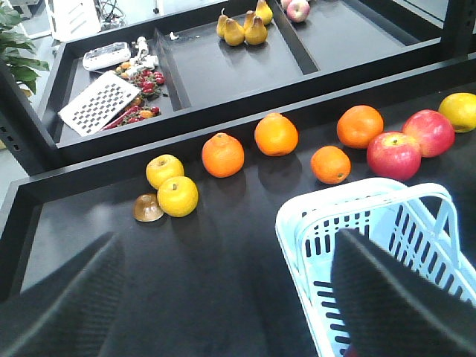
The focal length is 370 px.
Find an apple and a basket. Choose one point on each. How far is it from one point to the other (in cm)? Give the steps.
Apple: pixel (432, 129), depth ≈ 68.0 cm
Basket: pixel (385, 222), depth ≈ 56.7 cm
Difference across the image ≈ 20.4 cm
Depth difference = 68.0 - 56.7 = 11.3 cm
Straight-line distance = √(difference across the image² + depth difference²) = √(20.4² + 11.3²) = 23.3 cm
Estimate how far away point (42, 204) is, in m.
0.842
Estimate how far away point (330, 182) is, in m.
0.710
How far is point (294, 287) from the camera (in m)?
0.591
